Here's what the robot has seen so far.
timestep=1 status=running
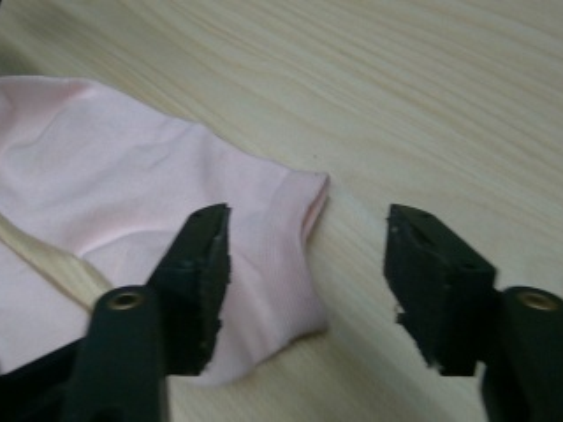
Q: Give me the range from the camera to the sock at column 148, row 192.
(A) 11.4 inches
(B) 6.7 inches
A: B
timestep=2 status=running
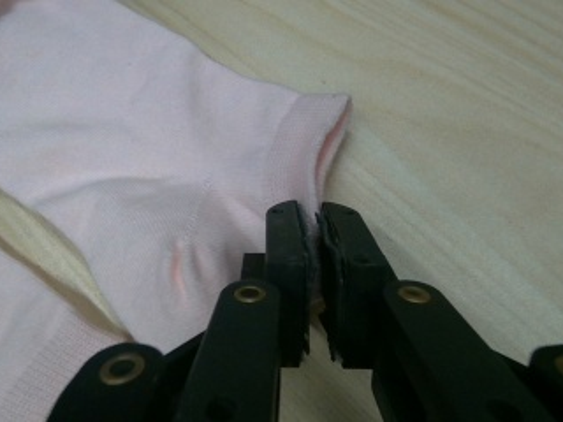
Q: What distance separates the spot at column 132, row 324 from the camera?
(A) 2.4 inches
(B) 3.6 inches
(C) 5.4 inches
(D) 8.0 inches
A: B
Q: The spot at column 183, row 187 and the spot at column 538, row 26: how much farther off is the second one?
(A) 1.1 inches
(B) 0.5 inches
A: A
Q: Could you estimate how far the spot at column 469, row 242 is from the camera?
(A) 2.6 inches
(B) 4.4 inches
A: B
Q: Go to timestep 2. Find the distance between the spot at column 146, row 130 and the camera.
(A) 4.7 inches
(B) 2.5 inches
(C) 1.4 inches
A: A
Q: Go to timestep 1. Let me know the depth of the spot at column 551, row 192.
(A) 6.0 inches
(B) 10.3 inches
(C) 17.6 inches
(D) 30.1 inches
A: A
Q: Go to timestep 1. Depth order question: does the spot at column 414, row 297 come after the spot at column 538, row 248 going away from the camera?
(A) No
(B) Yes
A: A
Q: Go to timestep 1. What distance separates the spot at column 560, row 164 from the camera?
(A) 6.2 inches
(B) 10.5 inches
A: A
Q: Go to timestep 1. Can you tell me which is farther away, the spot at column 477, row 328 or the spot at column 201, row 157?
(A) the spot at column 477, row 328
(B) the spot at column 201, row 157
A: B
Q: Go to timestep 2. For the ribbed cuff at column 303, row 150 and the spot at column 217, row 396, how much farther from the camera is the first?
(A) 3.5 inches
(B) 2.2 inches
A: B
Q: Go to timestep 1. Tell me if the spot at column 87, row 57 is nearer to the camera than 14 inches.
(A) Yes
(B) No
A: A
